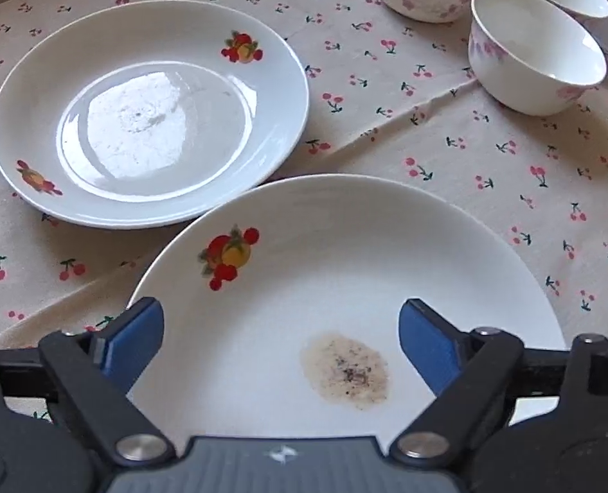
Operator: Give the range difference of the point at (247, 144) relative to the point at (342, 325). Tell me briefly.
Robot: About 5.6 cm.
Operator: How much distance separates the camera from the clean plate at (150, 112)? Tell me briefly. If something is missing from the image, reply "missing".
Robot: I'd estimate 27.4 cm.
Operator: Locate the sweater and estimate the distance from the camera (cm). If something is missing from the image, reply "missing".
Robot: missing
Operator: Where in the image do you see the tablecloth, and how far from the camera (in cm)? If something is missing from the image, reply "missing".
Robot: (417, 122), 29.2 cm
